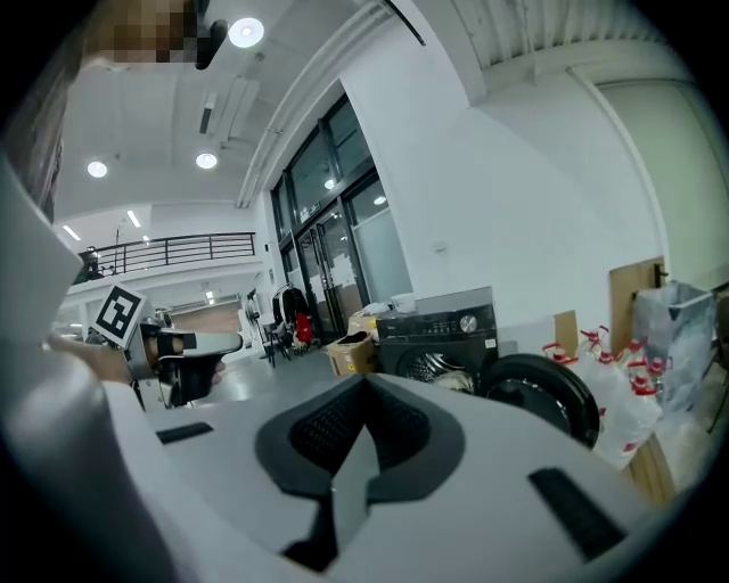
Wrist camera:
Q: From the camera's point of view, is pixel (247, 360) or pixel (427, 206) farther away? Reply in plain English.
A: Pixel (247, 360) is the farther one.
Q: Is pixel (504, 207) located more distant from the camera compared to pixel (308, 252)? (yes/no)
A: No
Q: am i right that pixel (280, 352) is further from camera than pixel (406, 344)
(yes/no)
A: Yes
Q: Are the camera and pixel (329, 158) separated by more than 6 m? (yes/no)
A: No
